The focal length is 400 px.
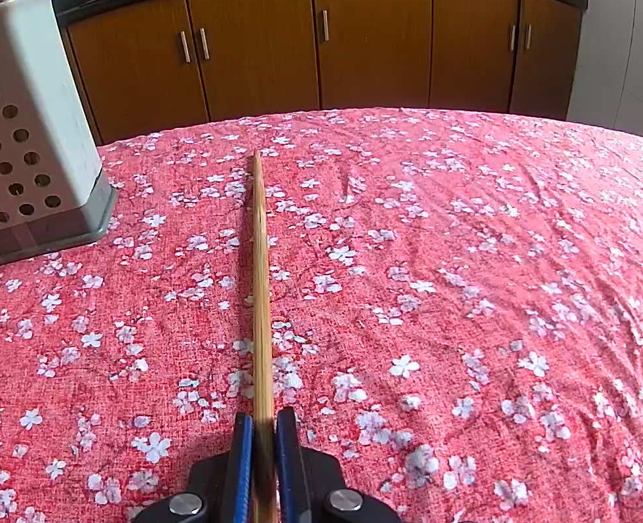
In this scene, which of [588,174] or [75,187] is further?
[588,174]

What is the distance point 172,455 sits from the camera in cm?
11.7

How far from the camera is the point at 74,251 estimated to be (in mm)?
202

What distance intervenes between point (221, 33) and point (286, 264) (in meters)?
1.219

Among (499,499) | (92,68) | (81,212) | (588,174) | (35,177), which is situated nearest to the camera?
(499,499)

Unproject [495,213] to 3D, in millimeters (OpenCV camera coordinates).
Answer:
(104, -31, 225)

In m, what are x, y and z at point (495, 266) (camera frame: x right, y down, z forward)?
(0.087, 0.000, 0.190)

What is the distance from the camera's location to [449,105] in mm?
1476

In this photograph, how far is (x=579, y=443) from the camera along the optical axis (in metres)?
0.117

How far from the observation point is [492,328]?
15.9cm

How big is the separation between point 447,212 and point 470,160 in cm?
7.8

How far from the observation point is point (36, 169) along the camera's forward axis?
170 millimetres

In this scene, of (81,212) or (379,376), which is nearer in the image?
(379,376)

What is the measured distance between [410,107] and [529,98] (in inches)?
23.09

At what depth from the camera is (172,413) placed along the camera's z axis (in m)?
0.129

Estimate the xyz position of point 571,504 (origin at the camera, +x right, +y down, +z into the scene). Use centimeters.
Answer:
(9.0, 7.7, 10.1)

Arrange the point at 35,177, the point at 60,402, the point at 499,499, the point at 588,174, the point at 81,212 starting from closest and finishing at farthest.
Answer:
the point at 499,499 < the point at 60,402 < the point at 35,177 < the point at 81,212 < the point at 588,174

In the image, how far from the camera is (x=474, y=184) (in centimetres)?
24.9

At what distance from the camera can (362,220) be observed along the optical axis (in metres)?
0.215

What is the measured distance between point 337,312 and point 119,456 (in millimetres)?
102

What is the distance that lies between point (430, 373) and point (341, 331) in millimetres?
39

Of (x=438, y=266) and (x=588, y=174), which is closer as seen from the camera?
(x=438, y=266)

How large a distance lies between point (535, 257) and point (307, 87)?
1.278 meters
